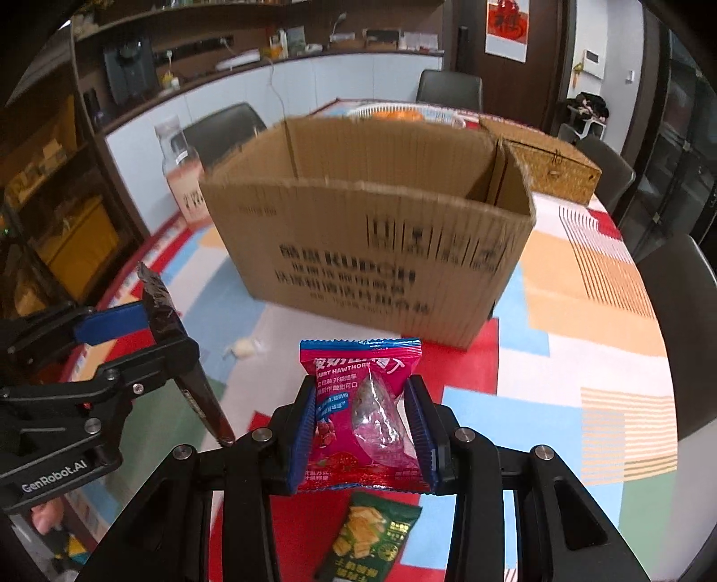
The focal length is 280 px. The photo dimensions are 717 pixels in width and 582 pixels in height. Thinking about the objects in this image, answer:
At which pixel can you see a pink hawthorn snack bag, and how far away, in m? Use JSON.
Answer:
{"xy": [363, 403], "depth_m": 0.105}

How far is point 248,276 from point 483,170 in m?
0.258

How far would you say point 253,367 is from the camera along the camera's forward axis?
0.246 meters

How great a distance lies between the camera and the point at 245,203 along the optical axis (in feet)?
0.568

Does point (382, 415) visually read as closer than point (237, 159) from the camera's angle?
Yes

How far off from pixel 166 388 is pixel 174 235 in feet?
0.957

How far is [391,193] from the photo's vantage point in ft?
0.449

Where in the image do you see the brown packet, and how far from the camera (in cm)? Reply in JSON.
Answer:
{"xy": [166, 316], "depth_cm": 11.2}

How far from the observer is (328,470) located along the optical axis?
0.088 m

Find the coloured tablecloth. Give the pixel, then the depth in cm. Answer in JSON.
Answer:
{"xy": [583, 314], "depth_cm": 26.3}

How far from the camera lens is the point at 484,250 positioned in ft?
0.478

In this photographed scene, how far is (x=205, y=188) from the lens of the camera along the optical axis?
0.172 meters

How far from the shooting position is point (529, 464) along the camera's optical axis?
0.208ft

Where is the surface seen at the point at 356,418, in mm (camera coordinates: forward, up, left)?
(101, -42, 2)

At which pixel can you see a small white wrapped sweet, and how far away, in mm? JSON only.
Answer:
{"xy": [244, 347], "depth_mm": 249}

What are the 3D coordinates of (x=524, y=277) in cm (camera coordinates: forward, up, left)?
(30.0, 3.8, -20.2)

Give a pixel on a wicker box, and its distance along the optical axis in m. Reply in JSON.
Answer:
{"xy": [551, 166], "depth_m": 0.380}

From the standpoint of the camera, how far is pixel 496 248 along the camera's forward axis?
0.142 m

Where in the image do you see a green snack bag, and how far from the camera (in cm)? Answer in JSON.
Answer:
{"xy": [372, 537], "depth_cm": 14.8}

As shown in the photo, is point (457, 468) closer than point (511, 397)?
Yes

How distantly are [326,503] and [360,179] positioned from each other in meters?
0.322

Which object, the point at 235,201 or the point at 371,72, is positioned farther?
the point at 371,72

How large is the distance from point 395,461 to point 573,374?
0.246m
